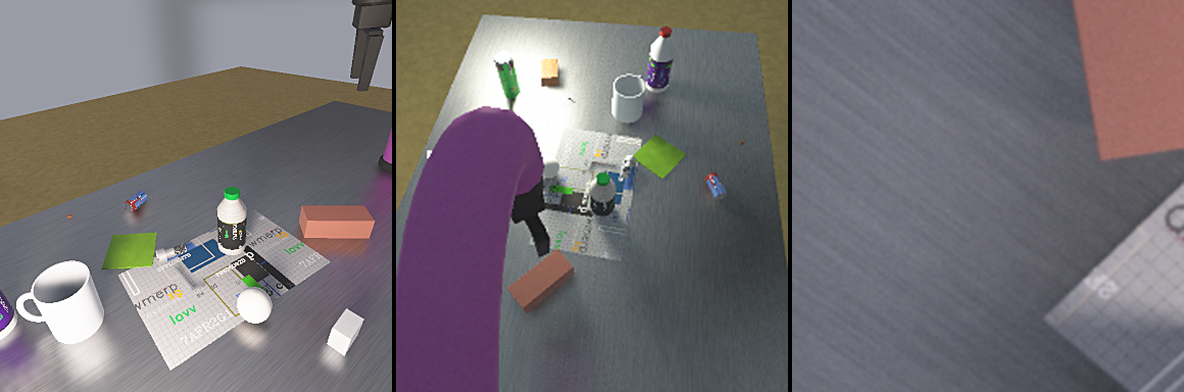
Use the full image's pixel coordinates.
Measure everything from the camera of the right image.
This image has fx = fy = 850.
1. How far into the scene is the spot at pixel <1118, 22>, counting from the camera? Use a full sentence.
Seen from the camera, the spot at pixel <1118, 22> lies at a depth of 356 mm.
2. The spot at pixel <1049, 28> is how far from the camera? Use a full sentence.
In this image, the depth of the spot at pixel <1049, 28> is roughly 410 mm.
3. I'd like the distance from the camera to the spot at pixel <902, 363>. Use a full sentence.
The distance between the camera and the spot at pixel <902, 363> comes out to 489 mm.
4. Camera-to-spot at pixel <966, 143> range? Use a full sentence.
The camera is separated from the spot at pixel <966, 143> by 437 mm.
